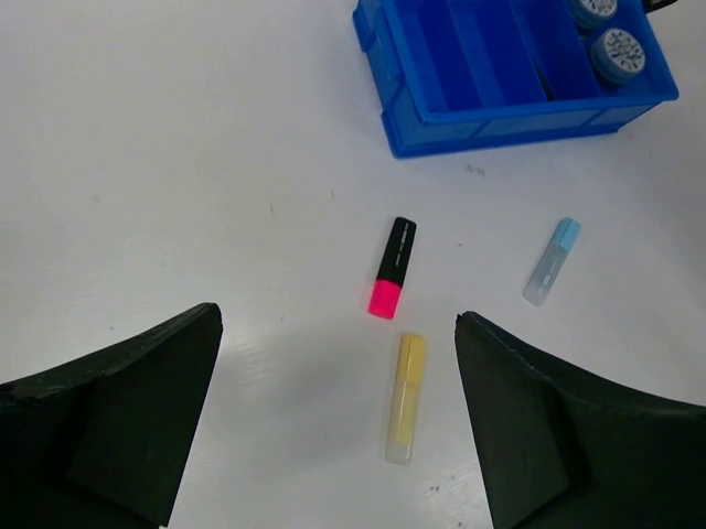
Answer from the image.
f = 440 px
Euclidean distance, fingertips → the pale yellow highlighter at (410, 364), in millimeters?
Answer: about 275 mm
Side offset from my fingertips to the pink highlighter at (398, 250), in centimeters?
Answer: 5.0 cm right
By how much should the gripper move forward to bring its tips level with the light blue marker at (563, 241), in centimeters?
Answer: about 25.5 cm
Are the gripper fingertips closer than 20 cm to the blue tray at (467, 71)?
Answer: nope
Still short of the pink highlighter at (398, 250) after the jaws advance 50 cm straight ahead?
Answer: nope
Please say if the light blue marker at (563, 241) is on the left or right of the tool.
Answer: right
